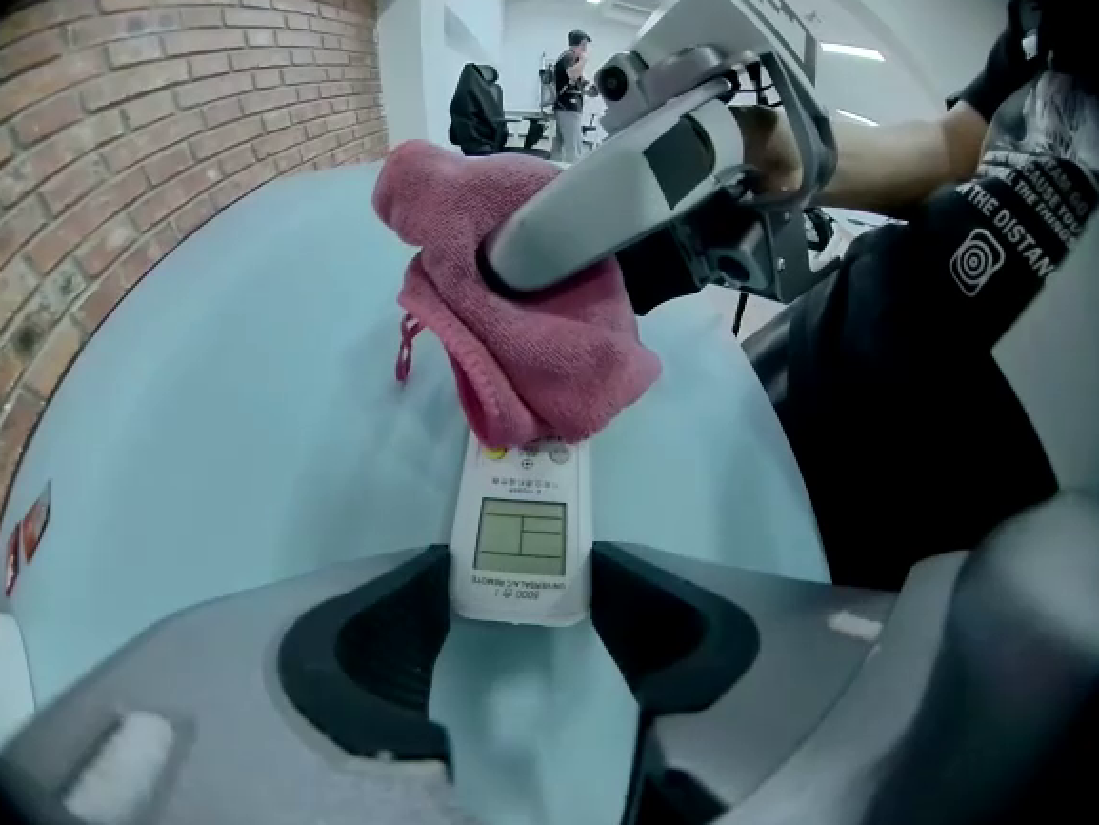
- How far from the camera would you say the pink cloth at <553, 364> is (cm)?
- 10.8 centimetres
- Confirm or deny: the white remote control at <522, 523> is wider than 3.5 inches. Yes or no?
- No
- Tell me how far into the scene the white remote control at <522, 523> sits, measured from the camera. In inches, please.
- 3.0 inches
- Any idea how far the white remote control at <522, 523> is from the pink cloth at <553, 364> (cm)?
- 5.9 centimetres
